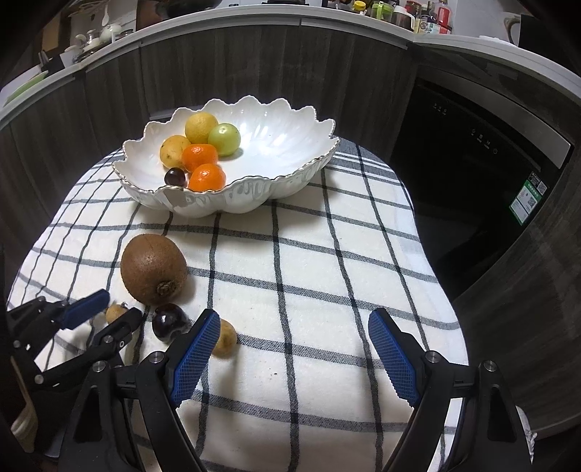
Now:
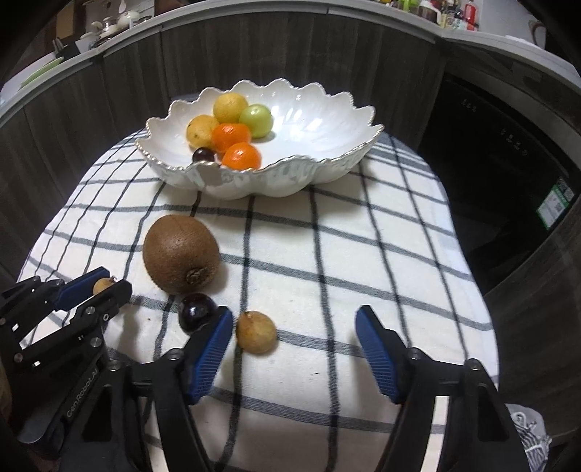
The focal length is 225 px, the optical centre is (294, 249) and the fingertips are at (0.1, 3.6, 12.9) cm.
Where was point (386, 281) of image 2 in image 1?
[342, 287]
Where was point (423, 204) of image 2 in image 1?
[385, 211]
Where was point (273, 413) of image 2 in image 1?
[237, 410]
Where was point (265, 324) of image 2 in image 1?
[227, 330]
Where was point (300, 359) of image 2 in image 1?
[260, 360]
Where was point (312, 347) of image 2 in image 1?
[270, 350]
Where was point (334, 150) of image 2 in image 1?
[296, 164]
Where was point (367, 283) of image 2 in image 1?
[323, 289]
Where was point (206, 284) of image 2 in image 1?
[176, 295]
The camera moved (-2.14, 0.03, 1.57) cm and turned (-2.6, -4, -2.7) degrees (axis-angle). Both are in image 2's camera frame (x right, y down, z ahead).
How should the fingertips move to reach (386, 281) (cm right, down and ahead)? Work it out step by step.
Match in image 1: (342, 287)
Lens distortion: too large to triangulate
Depth by eye ~ 17.1 cm
Right of the camera ~ 7.5 cm
Down from the camera ~ 2.6 cm
Offset = (right, down, depth) - fingertips = (7.5, 2.6, 17.1) - (0.1, 3.6, 12.9) = (7.4, -1.0, 4.2) cm
Between the fingers? no
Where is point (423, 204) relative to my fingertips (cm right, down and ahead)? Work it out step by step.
Match in image 1: (385, 211)
Lens distortion: too large to triangulate
Depth by eye ~ 23.5 cm
Right of the camera ~ 15.6 cm
Down from the camera ~ -5.4 cm
Offset = (right, down, depth) - fingertips = (15.6, -5.4, 23.5) - (0.1, 3.6, 12.9) = (15.5, -9.0, 10.6) cm
Between the fingers? no
